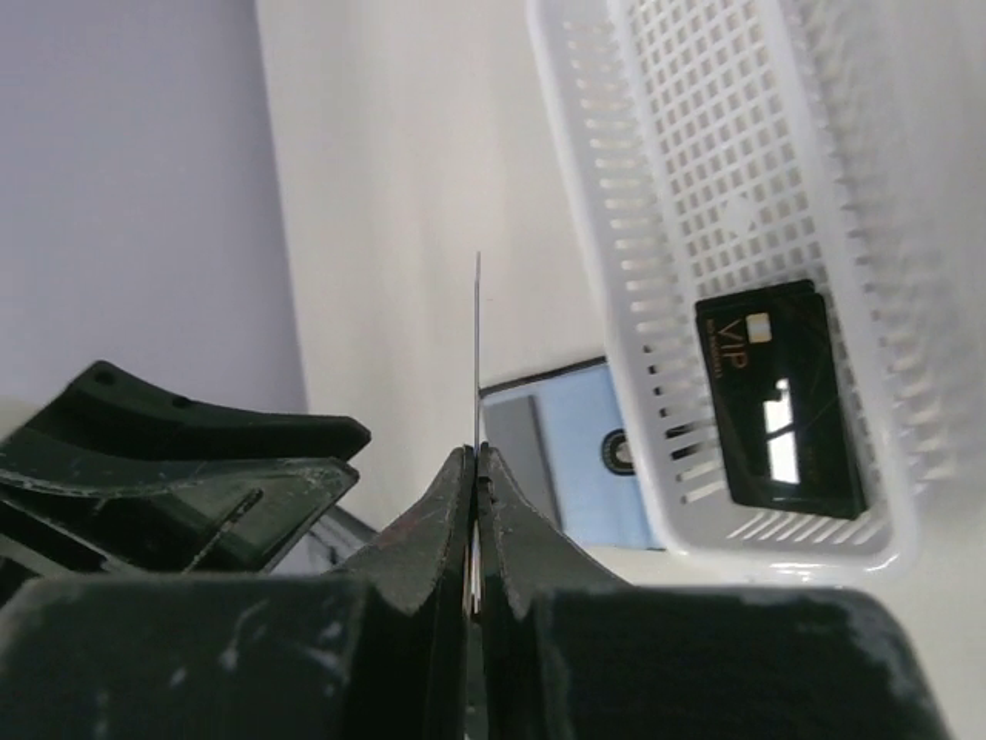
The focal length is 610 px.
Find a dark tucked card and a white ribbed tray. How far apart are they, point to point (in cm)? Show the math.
Dark tucked card: pixel (789, 458), depth ≈ 23.6 cm
White ribbed tray: pixel (731, 153), depth ≈ 24.5 cm
Gap in the image plane ≈ 12.5 cm
Depth gap = 24.5 − 23.6 = 0.9 cm
Straight-line distance = √(gap in the image plane² + depth gap²) = √(12.5² + 0.9²) = 12.5 cm
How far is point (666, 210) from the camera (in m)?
0.28
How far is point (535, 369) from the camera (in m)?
0.38
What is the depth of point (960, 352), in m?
0.19
